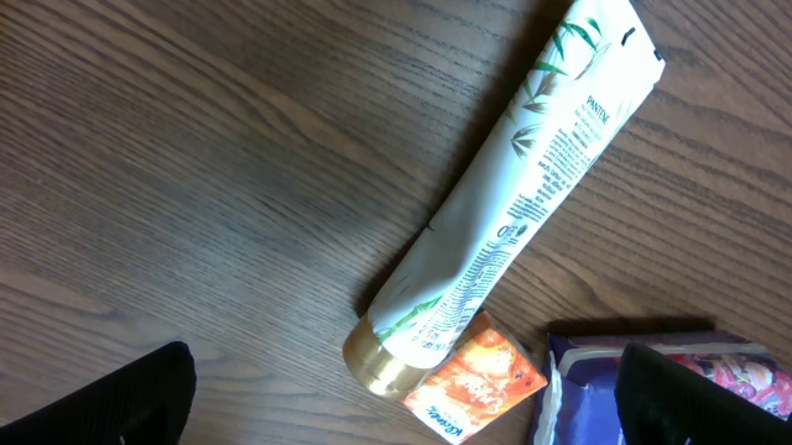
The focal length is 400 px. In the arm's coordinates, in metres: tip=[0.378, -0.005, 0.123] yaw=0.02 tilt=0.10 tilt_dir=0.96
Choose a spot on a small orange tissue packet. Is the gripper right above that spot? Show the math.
Small orange tissue packet: pixel (488, 376)
Going straight down, the gripper lands at: (382, 198)
Error right in the picture ≈ 0.060 m
Error up in the picture ≈ -0.100 m
Picture right, in the arm's axes = (cos(yaw), sin(yaw)) = (cos(0.02), sin(0.02)) = (1.000, 0.020)
Picture up, in the arm's axes = (-sin(yaw), cos(yaw)) = (-0.020, 1.000)
Move = error right × picture right + error up × picture up = 0.060 × (1.000, 0.020) + (-0.100) × (-0.020, 1.000) = (0.062, -0.099) m
Goal = tip + move = (0.378, -0.005) + (0.062, -0.099) = (0.440, -0.104) m
Distance to move = √(0.062² + (-0.099)²) = 0.117 m
Lined up (within 0.02 m)? 0.117 ≥ 0.02, so no
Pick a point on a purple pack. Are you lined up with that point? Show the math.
Purple pack: pixel (576, 418)
Going straight down, the gripper lands at: (382, 198)
Error right in the picture ≈ 0.104 m
Error up in the picture ≈ -0.111 m
Picture right, in the arm's axes = (cos(yaw), sin(yaw)) = (cos(0.02), sin(0.02)) = (1.000, 0.020)
Picture up, in the arm's axes = (-sin(yaw), cos(yaw)) = (-0.020, 1.000)
Move = error right × picture right + error up × picture up = 0.104 × (1.000, 0.020) + (-0.111) × (-0.020, 1.000) = (0.106, -0.109) m
Goal = tip + move = (0.378, -0.005) + (0.106, -0.109) = (0.484, -0.114) m
Distance to move = √(0.106² + (-0.109)²) = 0.152 m
Lined up (within 0.02 m)? 0.152 ≥ 0.02, so no
